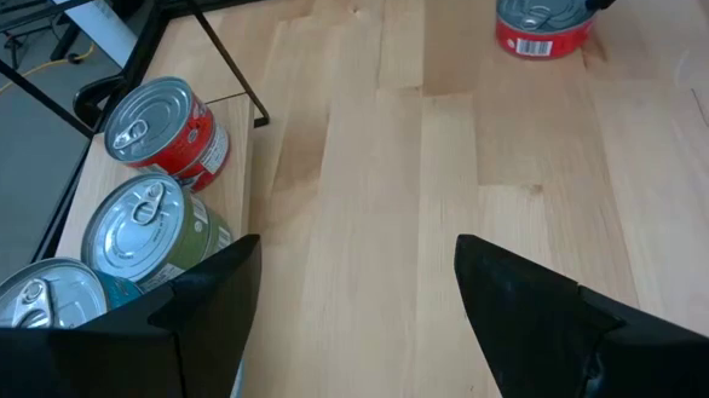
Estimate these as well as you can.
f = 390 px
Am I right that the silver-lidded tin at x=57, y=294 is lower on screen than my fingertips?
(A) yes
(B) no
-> (A)
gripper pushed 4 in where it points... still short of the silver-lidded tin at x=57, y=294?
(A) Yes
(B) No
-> (B)
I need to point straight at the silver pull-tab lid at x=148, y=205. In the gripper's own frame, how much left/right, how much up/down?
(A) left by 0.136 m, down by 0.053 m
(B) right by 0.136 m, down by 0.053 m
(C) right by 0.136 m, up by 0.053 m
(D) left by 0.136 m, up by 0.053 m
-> (A)
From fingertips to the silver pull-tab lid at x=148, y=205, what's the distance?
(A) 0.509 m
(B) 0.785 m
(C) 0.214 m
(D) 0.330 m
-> (C)
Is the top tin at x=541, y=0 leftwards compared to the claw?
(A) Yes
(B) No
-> (B)
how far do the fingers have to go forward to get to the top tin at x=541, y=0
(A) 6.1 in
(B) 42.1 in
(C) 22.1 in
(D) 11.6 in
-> (D)
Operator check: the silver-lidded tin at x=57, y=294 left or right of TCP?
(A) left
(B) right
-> (A)
